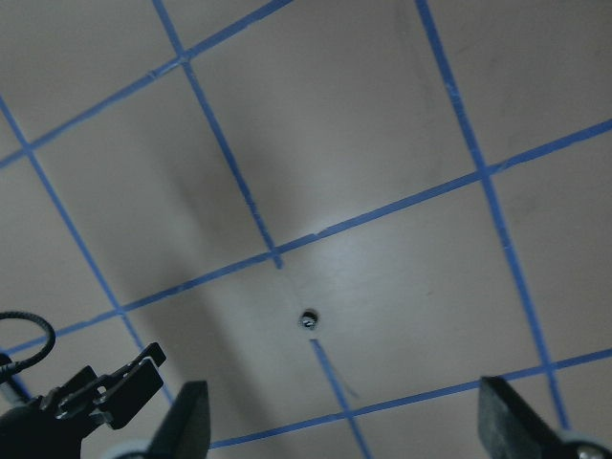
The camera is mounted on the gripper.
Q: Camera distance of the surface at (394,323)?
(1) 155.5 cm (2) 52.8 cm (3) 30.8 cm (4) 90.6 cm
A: (2)
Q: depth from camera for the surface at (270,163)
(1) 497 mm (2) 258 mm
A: (1)
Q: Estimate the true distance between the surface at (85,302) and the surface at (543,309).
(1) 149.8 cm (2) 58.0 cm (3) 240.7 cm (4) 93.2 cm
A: (2)
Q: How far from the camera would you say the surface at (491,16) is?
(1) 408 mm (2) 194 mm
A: (1)
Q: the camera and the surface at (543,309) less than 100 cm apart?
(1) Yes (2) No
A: (1)
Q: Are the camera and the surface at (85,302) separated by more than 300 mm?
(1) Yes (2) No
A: (1)
